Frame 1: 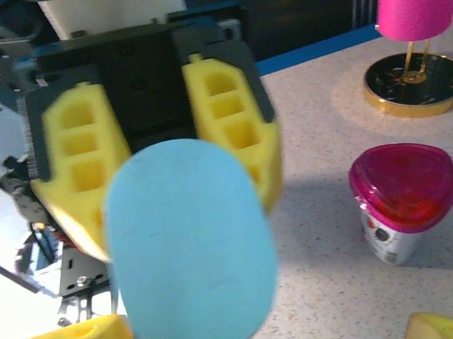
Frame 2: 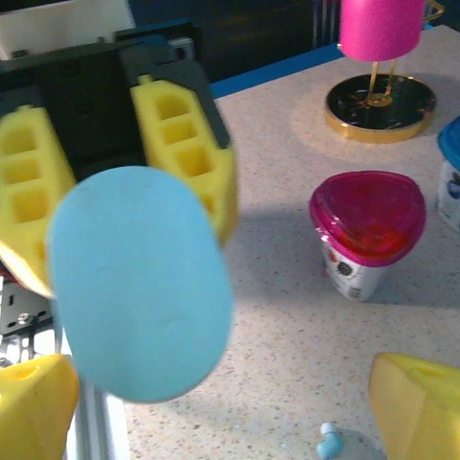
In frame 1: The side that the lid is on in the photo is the right.
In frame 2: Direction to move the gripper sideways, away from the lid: left.
